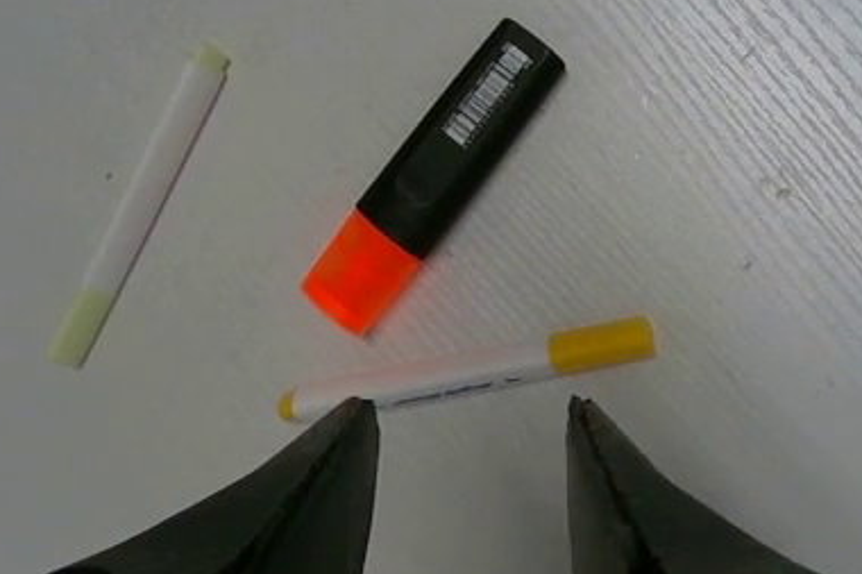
<question>Does the highlighter @ (429, 182) fit in 0.054 meters of space side to side? (yes/no)</question>
<answer>yes</answer>
<question>Next: overall length of the highlighter @ (429, 182). Report lengths in m.</question>
<answer>about 0.104 meters</answer>
<question>Need depth of the highlighter @ (429, 182) from the camera. Report lengths in m.</question>
<answer>about 0.267 meters</answer>
